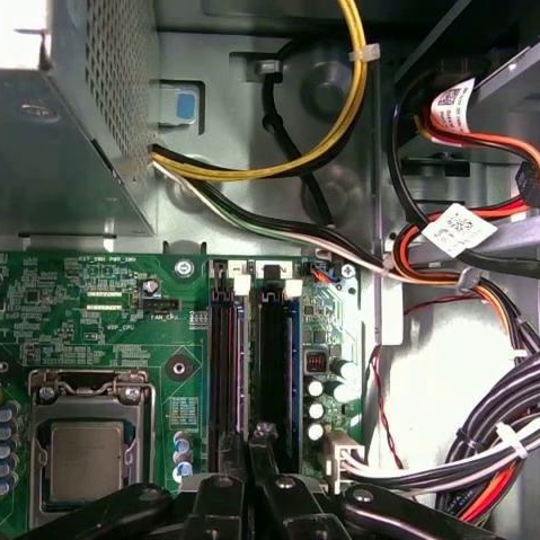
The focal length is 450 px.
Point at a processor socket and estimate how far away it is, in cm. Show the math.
Location: (86, 456)
Endpoints: (47, 463), (123, 463)
Apparent size = 123 − 47 = 76 px
Physical size ≈ 3.1 cm
Depth = focal length × physical size ÷ apparent size = 450 × 3.1 ÷ 76 = 18.4 cm
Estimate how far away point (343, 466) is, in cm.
17.1
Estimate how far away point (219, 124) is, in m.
0.212
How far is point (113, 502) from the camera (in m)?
0.088
